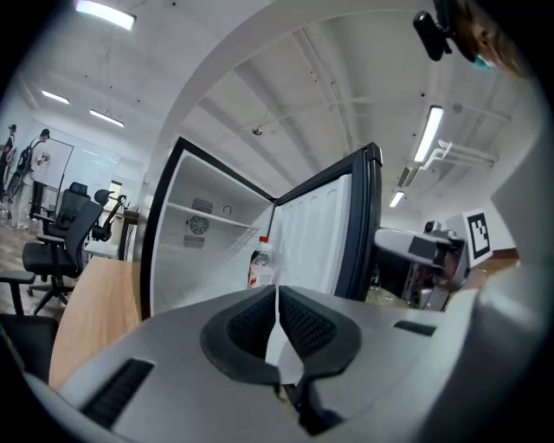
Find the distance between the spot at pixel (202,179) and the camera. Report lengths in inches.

14.9 inches

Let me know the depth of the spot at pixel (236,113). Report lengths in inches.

102.3 inches

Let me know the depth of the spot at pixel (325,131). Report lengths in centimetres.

252.5 centimetres

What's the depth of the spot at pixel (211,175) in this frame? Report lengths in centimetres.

34.4 centimetres

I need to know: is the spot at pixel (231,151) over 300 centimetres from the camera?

yep

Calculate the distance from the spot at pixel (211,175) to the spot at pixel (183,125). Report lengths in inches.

183.0 inches

